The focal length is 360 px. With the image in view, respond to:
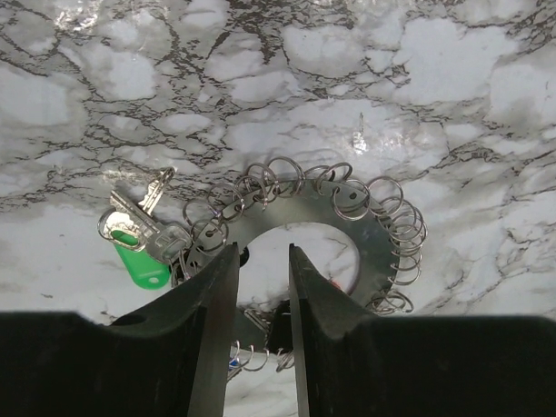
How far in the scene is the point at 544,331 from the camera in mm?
33

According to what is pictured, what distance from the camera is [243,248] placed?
21.0cm

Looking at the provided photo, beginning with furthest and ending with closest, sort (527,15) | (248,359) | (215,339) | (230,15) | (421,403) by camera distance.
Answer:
(248,359) → (527,15) → (230,15) → (215,339) → (421,403)

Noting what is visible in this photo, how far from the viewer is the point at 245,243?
0.684 feet

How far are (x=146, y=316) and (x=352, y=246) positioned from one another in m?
0.170

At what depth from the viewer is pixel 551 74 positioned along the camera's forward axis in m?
0.194

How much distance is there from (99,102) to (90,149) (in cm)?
2.4

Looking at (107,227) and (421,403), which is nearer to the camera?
(421,403)

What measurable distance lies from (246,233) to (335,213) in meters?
0.053

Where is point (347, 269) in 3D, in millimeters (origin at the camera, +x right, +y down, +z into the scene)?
(46, 41, 237)

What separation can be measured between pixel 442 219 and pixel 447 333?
0.218m

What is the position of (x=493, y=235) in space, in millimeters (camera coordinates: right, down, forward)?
(150, 19, 245)

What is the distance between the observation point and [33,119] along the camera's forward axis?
16.2cm

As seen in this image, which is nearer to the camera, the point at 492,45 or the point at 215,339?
the point at 215,339

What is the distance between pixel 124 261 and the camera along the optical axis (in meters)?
0.203

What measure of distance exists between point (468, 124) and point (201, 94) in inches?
5.82

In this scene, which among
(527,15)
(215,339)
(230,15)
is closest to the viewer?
(215,339)

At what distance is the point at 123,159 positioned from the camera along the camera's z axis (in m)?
0.178

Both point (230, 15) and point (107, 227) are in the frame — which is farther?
point (107, 227)

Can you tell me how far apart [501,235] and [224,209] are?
0.634ft

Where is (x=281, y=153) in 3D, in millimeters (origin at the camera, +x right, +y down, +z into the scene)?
(2, -29, 190)

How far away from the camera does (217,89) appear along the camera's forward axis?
6.67 inches

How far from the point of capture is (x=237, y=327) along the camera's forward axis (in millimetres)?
241
